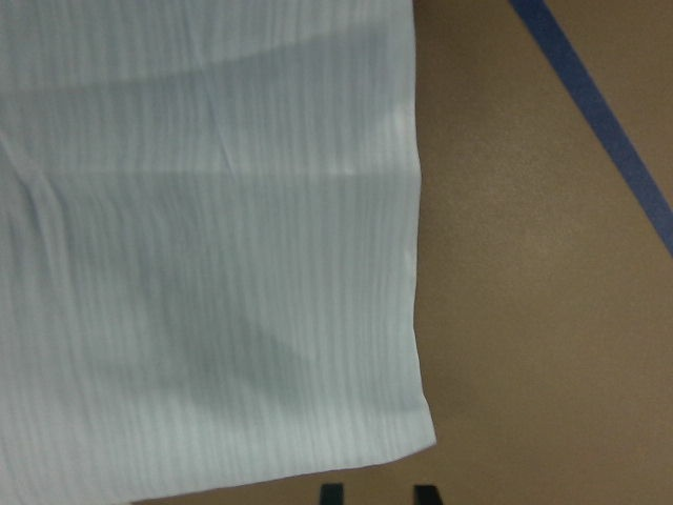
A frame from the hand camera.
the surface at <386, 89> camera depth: 17 cm
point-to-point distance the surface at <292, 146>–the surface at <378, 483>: 16 cm
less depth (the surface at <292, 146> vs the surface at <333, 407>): the surface at <292, 146>
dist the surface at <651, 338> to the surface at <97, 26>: 26 cm
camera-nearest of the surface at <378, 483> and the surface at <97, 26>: the surface at <97, 26>
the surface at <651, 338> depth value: 23 cm
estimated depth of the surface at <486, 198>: 19 cm
